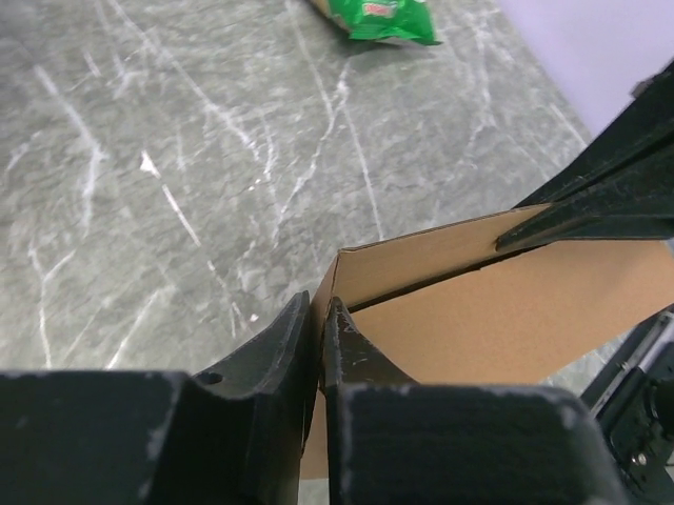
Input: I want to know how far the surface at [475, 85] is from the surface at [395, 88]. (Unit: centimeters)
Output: 13.6
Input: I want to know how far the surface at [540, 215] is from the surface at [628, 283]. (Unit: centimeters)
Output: 12.8
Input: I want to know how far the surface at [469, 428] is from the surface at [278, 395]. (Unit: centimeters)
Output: 4.9
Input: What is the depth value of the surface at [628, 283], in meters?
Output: 0.249
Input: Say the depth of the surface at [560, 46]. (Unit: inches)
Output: 25.2
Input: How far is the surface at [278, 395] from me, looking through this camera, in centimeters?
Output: 7.4
